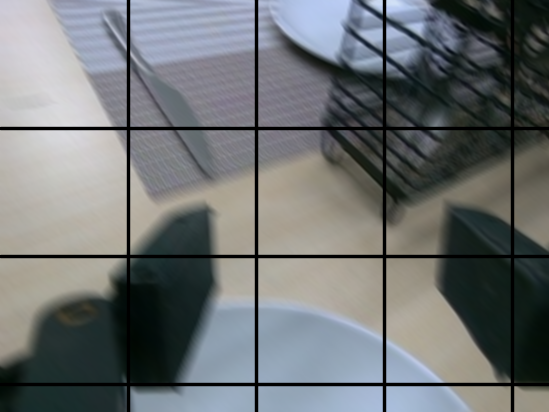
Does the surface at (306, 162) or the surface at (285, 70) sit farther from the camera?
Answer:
The surface at (285, 70).
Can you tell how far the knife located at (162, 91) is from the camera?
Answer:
11.9 inches.
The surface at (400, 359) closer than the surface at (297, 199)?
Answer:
Yes.
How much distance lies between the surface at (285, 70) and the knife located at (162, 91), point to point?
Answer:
4.4 inches.
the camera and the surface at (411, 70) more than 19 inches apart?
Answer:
No.
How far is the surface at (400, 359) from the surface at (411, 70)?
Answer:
6.1 inches.
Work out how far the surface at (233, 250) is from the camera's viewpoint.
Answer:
8.3 inches.
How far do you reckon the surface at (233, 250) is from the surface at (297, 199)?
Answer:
2.2 inches.
